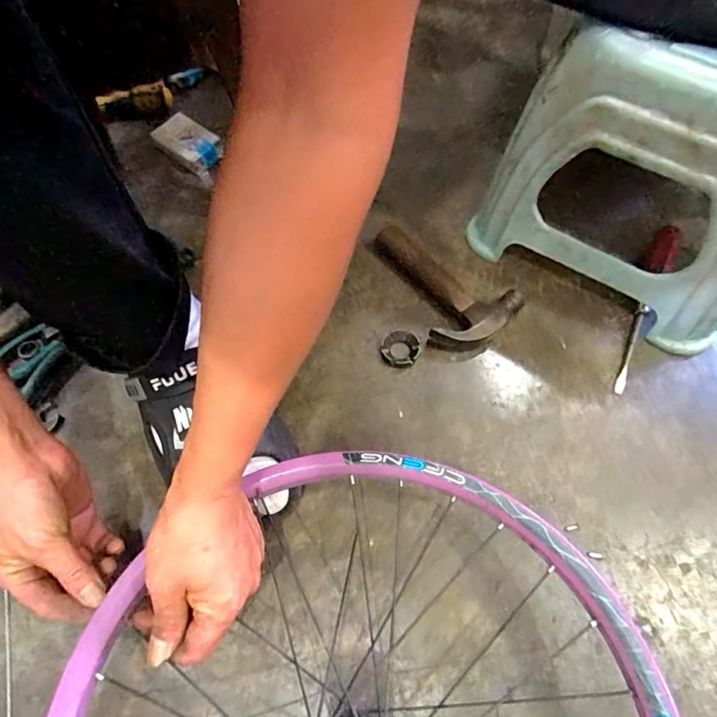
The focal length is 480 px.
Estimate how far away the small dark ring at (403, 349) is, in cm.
50.5
